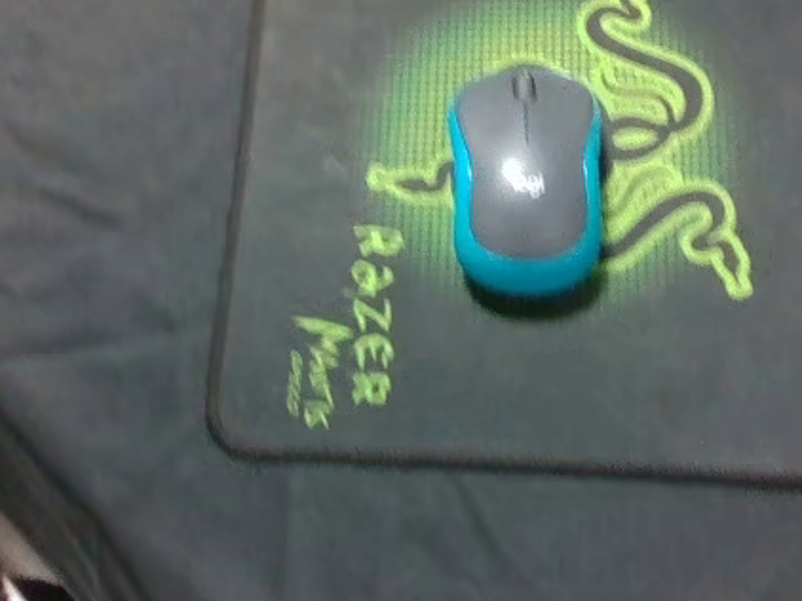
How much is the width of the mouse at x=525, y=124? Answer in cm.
The mouse at x=525, y=124 is approximately 5 cm in width.

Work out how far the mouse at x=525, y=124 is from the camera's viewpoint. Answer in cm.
Along the camera's viewing axis, the mouse at x=525, y=124 is 42 cm out.

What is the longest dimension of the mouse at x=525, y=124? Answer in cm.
The longest measurement of the mouse at x=525, y=124 is around 9 cm.

